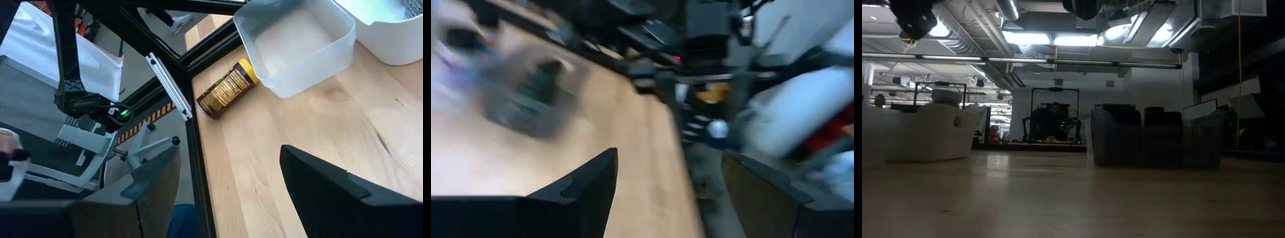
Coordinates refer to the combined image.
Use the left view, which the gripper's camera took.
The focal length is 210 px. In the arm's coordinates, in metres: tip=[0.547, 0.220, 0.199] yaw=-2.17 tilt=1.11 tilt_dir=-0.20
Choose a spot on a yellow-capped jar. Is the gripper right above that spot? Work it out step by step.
Yellow-capped jar: pixel (226, 89)
Going straight down, the gripper lands at: (326, 216)
Gap right in the image ≈ -0.084 m
Gap up in the image ≈ 0.194 m
Image right, in the arm's axes = (cos(yaw), sin(yaw)) = (cos(-2.17), sin(-2.17)) = (-0.564, -0.826)
Image up, in the arm's axes = (-sin(yaw), cos(yaw)) = (0.826, -0.564)
Move = gap right * image right + gap up * image up = -0.084 * (-0.564, -0.826) + 0.194 * (0.826, -0.564) = (0.208, -0.040) m
Target = tip + move = (0.547, 0.220) + (0.208, -0.040) = (0.755, 0.180) m
Distance to move = sqrt(0.208^2 + (-0.040)^2) = 0.212 m
Lined up (within 0.02 m)? 0.212 >= 0.02, so no
